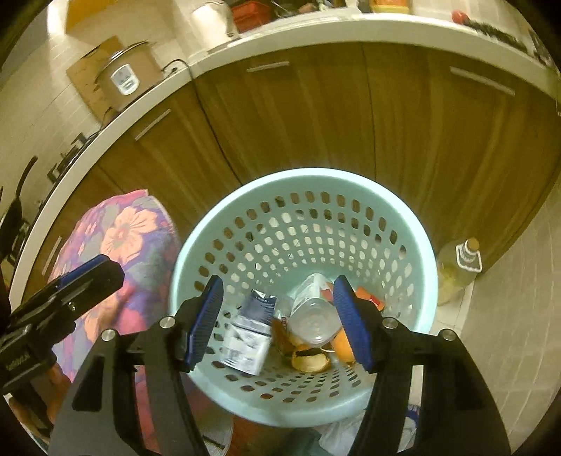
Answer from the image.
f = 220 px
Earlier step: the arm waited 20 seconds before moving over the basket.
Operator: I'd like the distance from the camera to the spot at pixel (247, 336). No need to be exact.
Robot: 8 in
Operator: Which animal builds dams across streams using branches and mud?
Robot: The beaver builds dams from branches and mud.
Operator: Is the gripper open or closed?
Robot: It's open.
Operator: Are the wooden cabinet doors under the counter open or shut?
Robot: They're shut.
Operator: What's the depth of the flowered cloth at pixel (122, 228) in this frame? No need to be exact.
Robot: 9 in
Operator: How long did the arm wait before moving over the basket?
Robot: It waited 20 seconds.
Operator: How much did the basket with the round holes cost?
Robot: The photo can't tell us what the basket cost.
